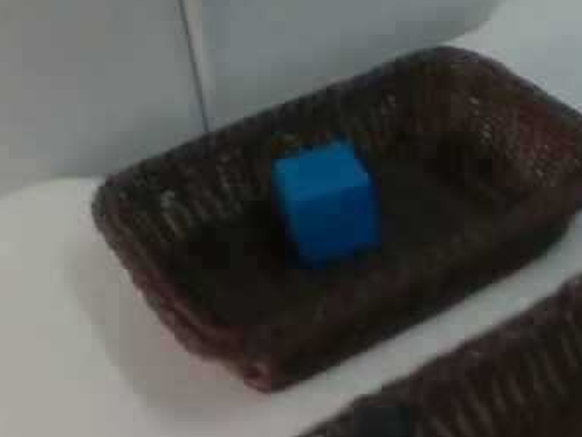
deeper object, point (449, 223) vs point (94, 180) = point (94, 180)
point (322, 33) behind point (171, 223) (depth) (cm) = 16
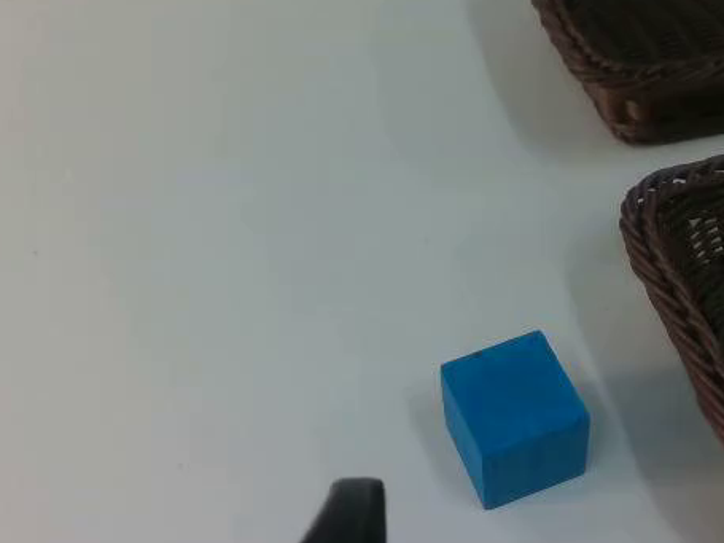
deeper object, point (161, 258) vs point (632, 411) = point (161, 258)
